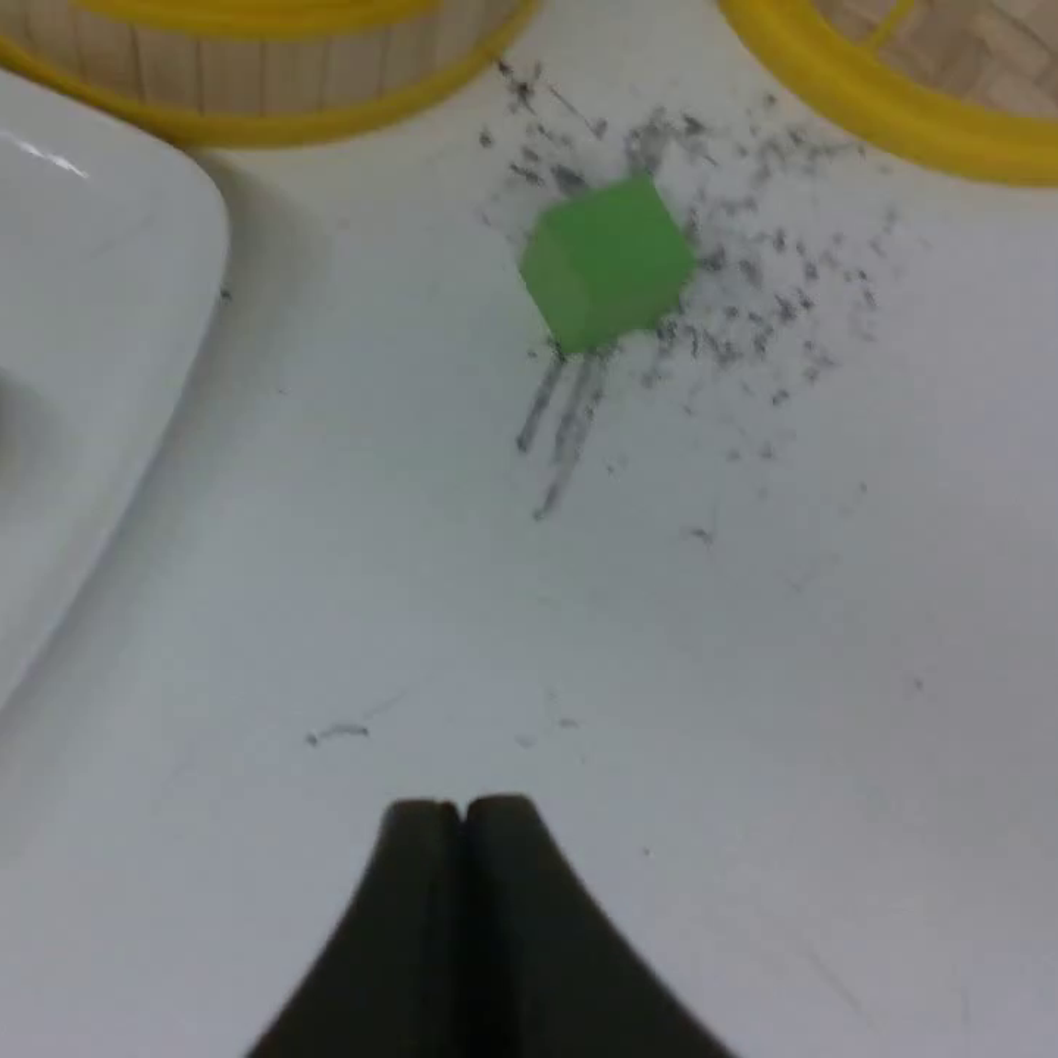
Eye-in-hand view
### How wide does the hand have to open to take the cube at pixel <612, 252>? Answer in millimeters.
About 45 millimeters.

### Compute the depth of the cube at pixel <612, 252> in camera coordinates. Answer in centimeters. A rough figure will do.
Approximately 37 centimeters.

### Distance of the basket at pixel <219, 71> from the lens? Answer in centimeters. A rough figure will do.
It's about 38 centimeters away.

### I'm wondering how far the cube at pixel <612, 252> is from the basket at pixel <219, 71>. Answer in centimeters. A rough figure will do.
I get 12 centimeters.

